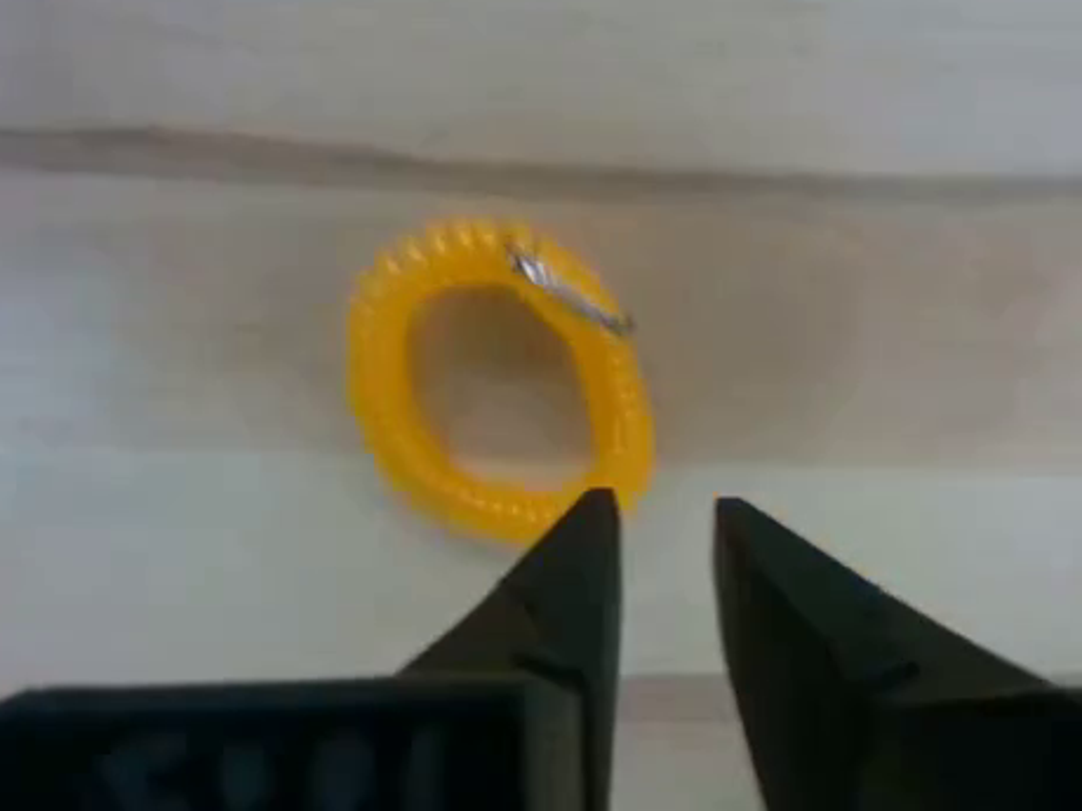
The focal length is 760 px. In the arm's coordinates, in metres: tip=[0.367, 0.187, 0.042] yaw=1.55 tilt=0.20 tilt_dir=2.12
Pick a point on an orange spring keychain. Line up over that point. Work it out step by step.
Orange spring keychain: at (471, 255)
Where the gripper would land: (613, 428)
Gap right in the picture ~ -0.028 m
Gap up in the picture ~ 0.036 m
Picture right, in the arm's axes = (cos(yaw), sin(yaw)) = (cos(1.55), sin(1.55)) = (0.021, 1.000)
Picture up, in the arm's axes = (-sin(yaw), cos(yaw)) = (-1.000, 0.021)
Move = gap right * picture right + gap up * picture up = -0.028 * (0.021, 1.000) + 0.036 * (-1.000, 0.021) = (-0.037, -0.027) m
Target = tip + move = (0.367, 0.187) + (-0.037, -0.027) = (0.330, 0.160) m
Distance to move = sqrt((-0.037)**2 + (-0.027)**2) = 0.046 m
Lined up to begin with (within 0.02 m)? 0.046 >= 0.02, so no
